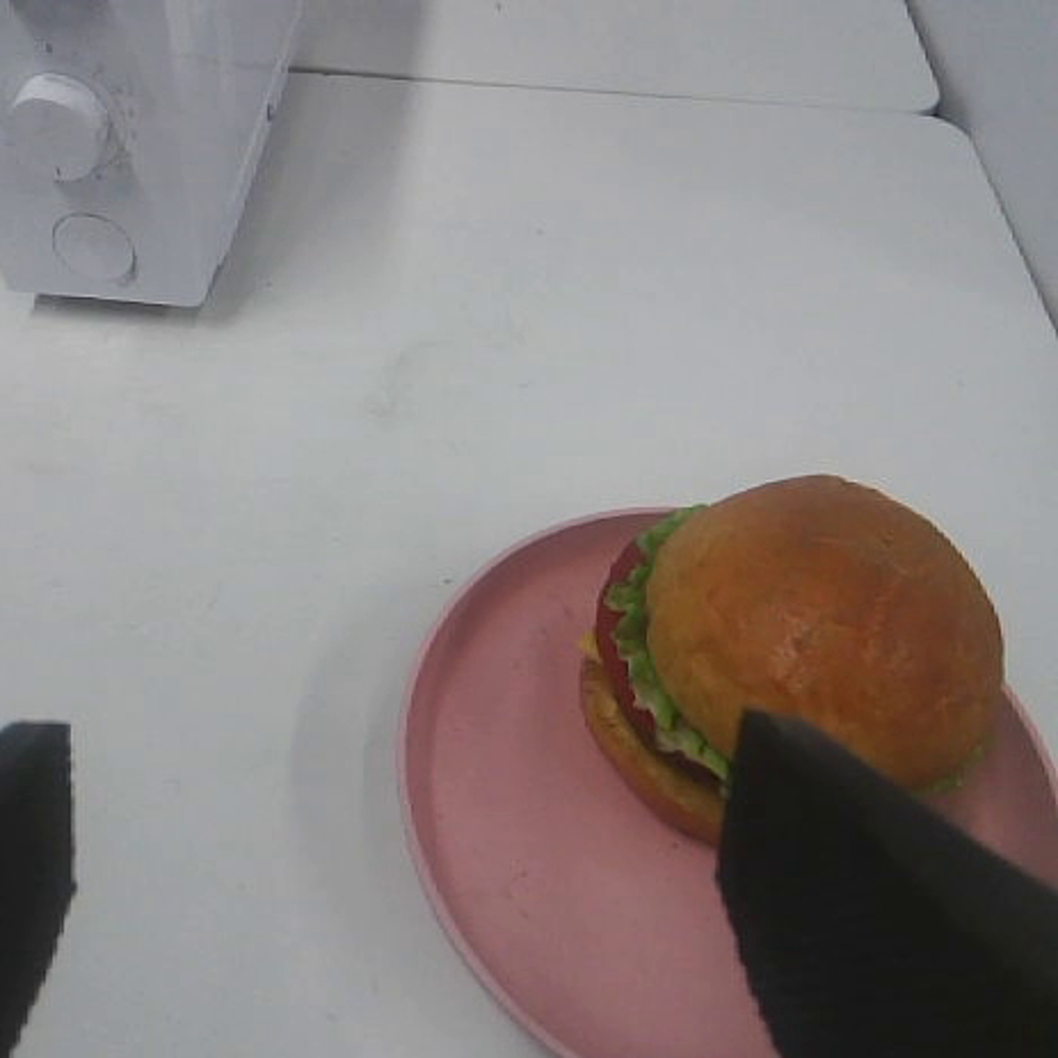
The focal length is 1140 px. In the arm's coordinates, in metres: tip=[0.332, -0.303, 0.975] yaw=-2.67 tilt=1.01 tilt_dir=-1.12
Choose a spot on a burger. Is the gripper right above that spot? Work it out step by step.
Burger: at (807, 599)
Spot straight below the gripper: below the picture
Gap right in the picture ~ 0.118 m
Gap up in the picture ~ 0.114 m
Picture right, in the arm's axes = (cos(yaw), sin(yaw)) = (cos(-2.67), sin(-2.67)) = (-0.891, -0.454)
Picture up, in the arm's axes = (-sin(yaw), cos(yaw)) = (0.454, -0.891)
Move = gap right * picture right + gap up * picture up = 0.118 * (-0.891, -0.454) + 0.114 * (0.454, -0.891) = (-0.053, -0.155) m
New position = tip + move = (0.332, -0.303) + (-0.053, -0.155) = (0.279, -0.458) m
Length of the move = sqrt((-0.053)**2 + (-0.155)**2) = 0.164 m
Lined up (within 0.02 m)? 0.164 >= 0.02, so no
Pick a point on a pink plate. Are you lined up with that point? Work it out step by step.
Pink plate: at (579, 908)
Spot straight below the gripper: below the picture
Gap right in the picture ~ 0.068 m
Gap up in the picture ~ 0.064 m
Picture right, in the arm's axes = (cos(yaw), sin(yaw)) = (cos(-2.67), sin(-2.67)) = (-0.891, -0.454)
Picture up, in the arm's axes = (-sin(yaw), cos(yaw)) = (0.454, -0.891)
Move = gap right * picture right + gap up * picture up = 0.068 * (-0.891, -0.454) + 0.064 * (0.454, -0.891) = (-0.032, -0.088) m
New position = tip + move = (0.332, -0.303) + (-0.032, -0.088) = (0.300, -0.391) m
Length of the move = sqrt((-0.032)**2 + (-0.088)**2) = 0.094 m
Lined up (within 0.02 m)? 0.094 >= 0.02, so no
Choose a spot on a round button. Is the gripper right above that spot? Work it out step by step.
Round button: at (92, 245)
Spot straight below the gripper: below the picture
Gap right in the picture ~ -0.119 m
Gap up in the picture ~ 0.344 m
Picture right, in the arm's axes = (cos(yaw), sin(yaw)) = (cos(-2.67), sin(-2.67)) = (-0.891, -0.454)
Picture up, in the arm's axes = (-sin(yaw), cos(yaw)) = (0.454, -0.891)
Move = gap right * picture right + gap up * picture up = -0.119 * (-0.891, -0.454) + 0.344 * (0.454, -0.891) = (0.262, -0.252) m
New position = tip + move = (0.332, -0.303) + (0.262, -0.252) = (0.594, -0.555) m
Length of the move = sqrt(0.262**2 + (-0.252)**2) = 0.364 m
Lined up (within 0.02 m)? 0.364 >= 0.02, so no
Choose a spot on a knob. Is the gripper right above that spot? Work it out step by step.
Knob: at (58, 115)
Spot straight below the gripper: below the picture
Gap right in the picture ~ -0.118 m
Gap up in the picture ~ 0.333 m
Picture right, in the arm's axes = (cos(yaw), sin(yaw)) = (cos(-2.67), sin(-2.67)) = (-0.891, -0.454)
Picture up, in the arm's axes = (-sin(yaw), cos(yaw)) = (0.454, -0.891)
Move = gap right * picture right + gap up * picture up = -0.118 * (-0.891, -0.454) + 0.333 * (0.454, -0.891) = (0.256, -0.243) m
New position = tip + move = (0.332, -0.303) + (0.256, -0.243) = (0.588, -0.546) m
Length of the move = sqrt(0.256**2 + (-0.243)**2) = 0.353 m
Lined up (within 0.02 m)? 0.353 >= 0.02, so no
